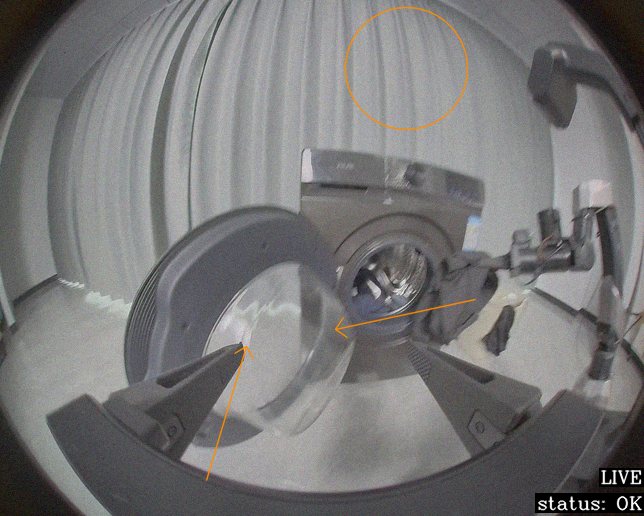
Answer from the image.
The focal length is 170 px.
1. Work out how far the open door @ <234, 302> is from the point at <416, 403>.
Approximately 81.4 cm.
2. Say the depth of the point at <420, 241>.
Approximately 47.8 cm.
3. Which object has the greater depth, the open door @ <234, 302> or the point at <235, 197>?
The point at <235, 197>.
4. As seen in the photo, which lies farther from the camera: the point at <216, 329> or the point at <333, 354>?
The point at <333, 354>.
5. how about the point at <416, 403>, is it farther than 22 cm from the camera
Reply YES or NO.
YES.
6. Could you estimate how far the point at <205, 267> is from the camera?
Approximately 15.5 cm.
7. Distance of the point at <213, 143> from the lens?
Approximately 77.7 cm.
